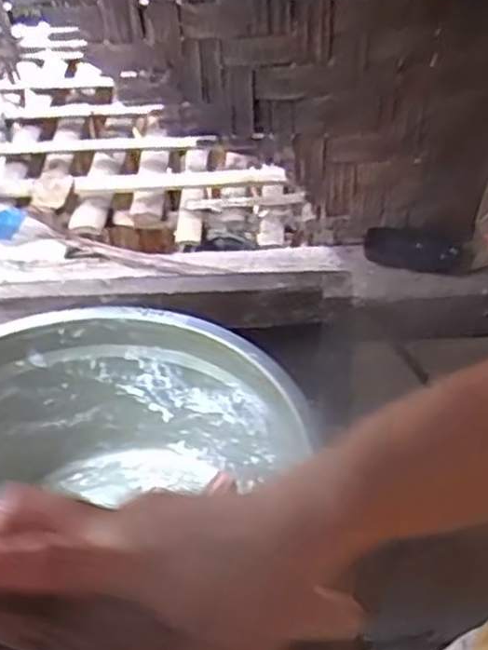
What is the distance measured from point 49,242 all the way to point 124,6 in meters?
0.29

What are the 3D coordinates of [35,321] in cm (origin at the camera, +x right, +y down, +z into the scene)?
(-20.0, 0.0, 72.8)

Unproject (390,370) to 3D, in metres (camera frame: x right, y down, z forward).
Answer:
(0.173, 0.055, 0.861)

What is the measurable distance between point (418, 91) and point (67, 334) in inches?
17.13

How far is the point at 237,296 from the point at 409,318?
0.22 meters

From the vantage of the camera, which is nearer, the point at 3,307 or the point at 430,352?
the point at 3,307

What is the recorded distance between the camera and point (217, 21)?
2.496ft

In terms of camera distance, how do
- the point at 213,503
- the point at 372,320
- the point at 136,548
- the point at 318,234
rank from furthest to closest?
1. the point at 318,234
2. the point at 372,320
3. the point at 213,503
4. the point at 136,548

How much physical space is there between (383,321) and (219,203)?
0.28 meters

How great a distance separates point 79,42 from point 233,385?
0.38 m

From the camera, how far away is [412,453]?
329mm

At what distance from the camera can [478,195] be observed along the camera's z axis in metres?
0.85

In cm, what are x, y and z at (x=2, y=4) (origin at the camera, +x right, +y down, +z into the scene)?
(-23.2, -30.4, 77.8)

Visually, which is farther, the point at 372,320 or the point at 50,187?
the point at 50,187

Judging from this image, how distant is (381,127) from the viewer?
824 millimetres

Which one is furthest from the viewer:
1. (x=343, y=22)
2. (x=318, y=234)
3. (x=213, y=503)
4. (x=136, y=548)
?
(x=318, y=234)

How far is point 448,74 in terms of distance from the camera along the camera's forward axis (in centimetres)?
77.9

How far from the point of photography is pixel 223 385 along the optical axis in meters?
0.71

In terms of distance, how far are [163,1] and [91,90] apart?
0.46 metres

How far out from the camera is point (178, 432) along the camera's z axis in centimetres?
78.8

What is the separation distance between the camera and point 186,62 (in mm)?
791

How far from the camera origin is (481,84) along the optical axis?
2.606 feet

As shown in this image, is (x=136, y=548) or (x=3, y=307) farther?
(x=3, y=307)
